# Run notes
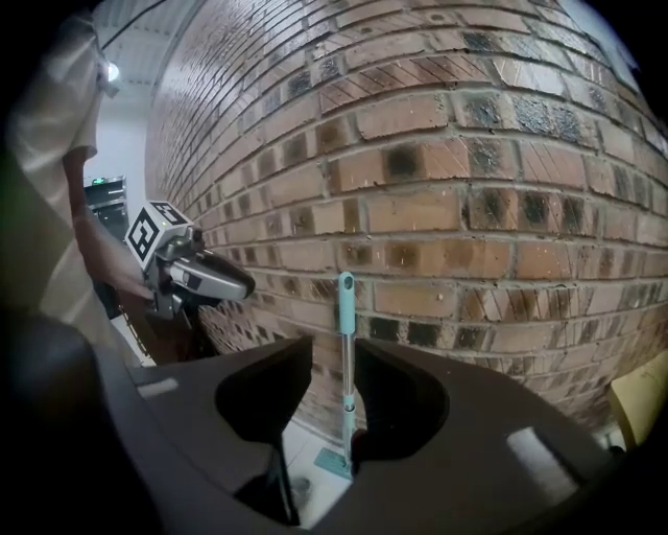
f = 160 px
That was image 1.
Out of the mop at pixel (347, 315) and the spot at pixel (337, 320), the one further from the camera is the spot at pixel (337, 320).
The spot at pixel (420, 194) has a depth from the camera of 16 cm.
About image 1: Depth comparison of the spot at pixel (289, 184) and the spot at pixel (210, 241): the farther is the spot at pixel (210, 241).
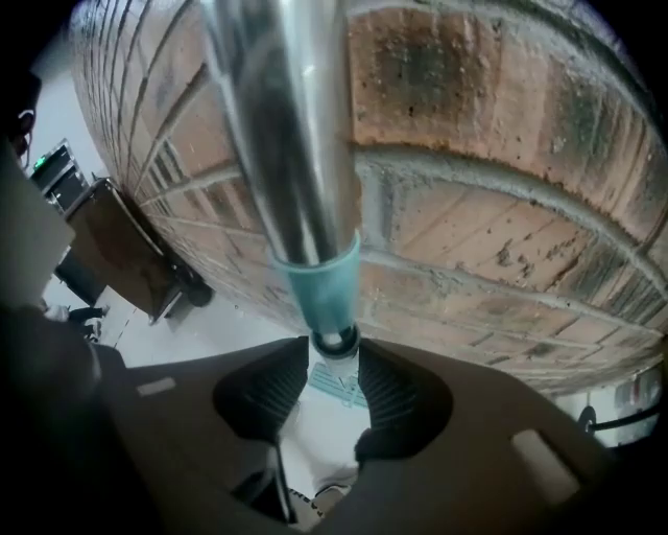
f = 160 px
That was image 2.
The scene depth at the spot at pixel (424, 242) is 8 cm.
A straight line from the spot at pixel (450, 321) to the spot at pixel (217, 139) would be 23 cm long.
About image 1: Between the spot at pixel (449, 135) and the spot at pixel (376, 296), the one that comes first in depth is the spot at pixel (449, 135).
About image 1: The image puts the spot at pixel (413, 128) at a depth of 14 cm.
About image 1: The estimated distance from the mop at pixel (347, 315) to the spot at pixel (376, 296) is 5 cm.
